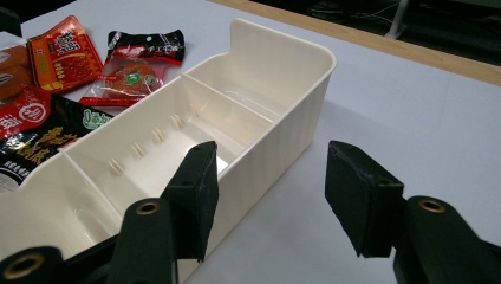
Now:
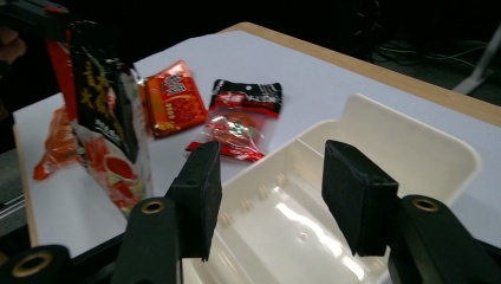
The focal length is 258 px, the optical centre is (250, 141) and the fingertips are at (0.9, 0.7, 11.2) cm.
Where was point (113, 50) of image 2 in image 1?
out of view
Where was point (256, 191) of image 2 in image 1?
[150, 134]
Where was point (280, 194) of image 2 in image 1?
[178, 136]
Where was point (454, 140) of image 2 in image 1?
[319, 47]
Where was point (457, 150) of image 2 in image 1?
[320, 55]
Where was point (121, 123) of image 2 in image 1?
out of view
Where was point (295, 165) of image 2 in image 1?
[191, 105]
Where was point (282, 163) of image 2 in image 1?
[174, 104]
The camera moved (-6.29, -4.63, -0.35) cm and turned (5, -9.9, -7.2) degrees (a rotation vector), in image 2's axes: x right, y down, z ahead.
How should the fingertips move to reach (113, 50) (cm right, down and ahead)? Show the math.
Same point in image 1: out of view, so can't triangulate
Depth: about 18.9 cm
Right of the camera = (x - centre x) * depth / focal length = (113 - 250) * 18.9 / 258 = -10.0 cm
Down from the camera = (y - centre y) * depth / focal length = (50 - 141) * 18.9 / 258 = -6.7 cm
From the fingertips = (right, down, depth) - fingertips = (-10.0, -6.7, 18.9) - (0.9, 0.7, 11.2) = (-10.9, -7.4, 7.7) cm
Between the fingers? no
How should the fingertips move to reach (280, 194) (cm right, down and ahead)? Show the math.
Same point in image 1: (178, 136)
Lens distortion: small
Without the rotation = (178, 136) rotated by (-5, 9.9, 7.2) degrees = (224, 152)
Shift in x = 224 - 280 = -56 px
Pixels from centre = 224 - 250 = -26 px
Depth = (focal length * move right - pixels from centre * move ahead) / shift = (258 * (-6.29) - (-26) * (-0.35)) / (-56) = (-1622.82 - 9.1) / (-56) = -1631.92 / (-56) = 29.1 cm
Right of the camera = (x - centre x) * depth / focal length = (280 - 250) * 29.1 / 258 = 3.4 cm
Down from the camera = (y - centre y) * depth / focal length = (194 - 141) * 29.1 / 258 = 6.0 cm
From the fingertips = (right, down, depth) - fingertips = (3.4, 6.0, 29.1) - (0.9, 0.7, 11.2) = (2.5, 5.3, 17.9) cm
Between the fingers? no
